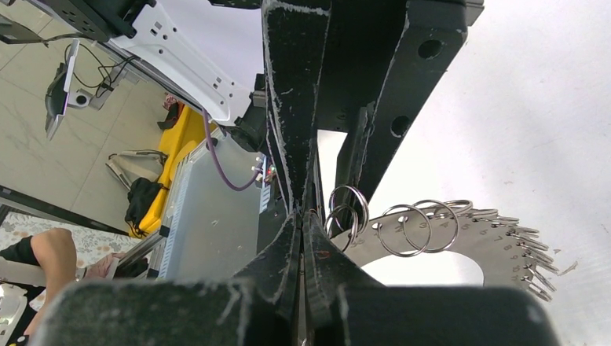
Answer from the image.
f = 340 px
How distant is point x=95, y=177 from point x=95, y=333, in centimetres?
roughly 300.7 cm
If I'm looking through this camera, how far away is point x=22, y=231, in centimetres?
roughly 213.6 cm
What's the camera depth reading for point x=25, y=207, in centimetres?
roughly 221.6 cm
